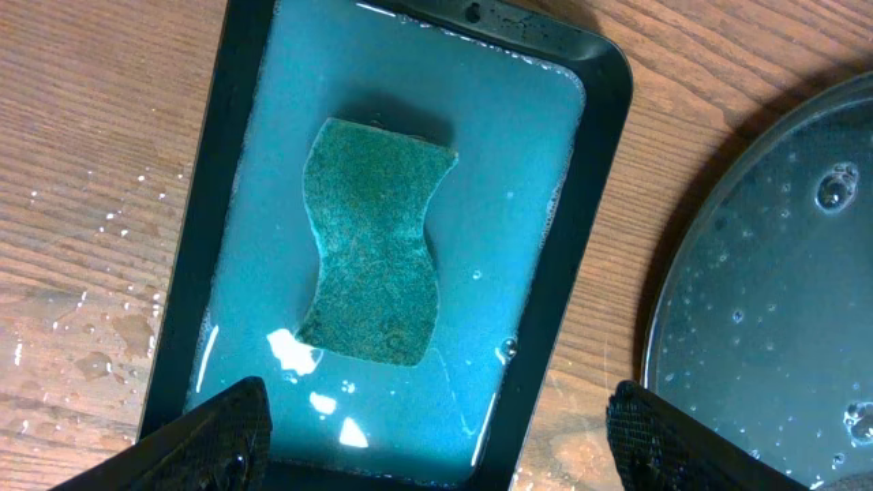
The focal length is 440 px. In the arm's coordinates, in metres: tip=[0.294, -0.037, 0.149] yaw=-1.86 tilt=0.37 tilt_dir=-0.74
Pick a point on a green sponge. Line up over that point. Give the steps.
Green sponge: pixel (375, 239)
Where the gripper would land: (394, 280)
Error right in the image ≈ -0.008 m
Error up in the image ≈ 0.021 m
Image right, in the arm's axes = (cos(yaw), sin(yaw)) = (cos(-1.86), sin(-1.86)) = (-0.285, -0.958)
Image up, in the arm's axes = (-sin(yaw), cos(yaw)) = (0.958, -0.285)
Move = error right * image right + error up * image up = -0.008 * (-0.285, -0.958) + 0.021 * (0.958, -0.285) = (0.022, 0.002) m
New position = tip + move = (0.294, -0.037) + (0.022, 0.002) = (0.316, -0.035) m
Distance to move = sqrt(0.022^2 + 0.002^2) = 0.022 m
Lined up already (within 0.02 m)? 0.022 >= 0.02, so no
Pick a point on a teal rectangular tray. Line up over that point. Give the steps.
Teal rectangular tray: pixel (573, 162)
Where the gripper would land: (394, 280)
Error right in the image ≈ 0.102 m
Error up in the image ≈ 0.062 m
Image right, in the arm's axes = (cos(yaw), sin(yaw)) = (cos(-1.86), sin(-1.86)) = (-0.285, -0.958)
Image up, in the arm's axes = (-sin(yaw), cos(yaw)) = (0.958, -0.285)
Move = error right * image right + error up * image up = 0.102 * (-0.285, -0.958) + 0.062 * (0.958, -0.285) = (0.030, -0.115) m
New position = tip + move = (0.294, -0.037) + (0.030, -0.115) = (0.324, -0.152) m
Distance to move = sqrt(0.030^2 + (-0.115)^2) = 0.119 m
Lined up already (within 0.02 m)? 0.119 >= 0.02, so no
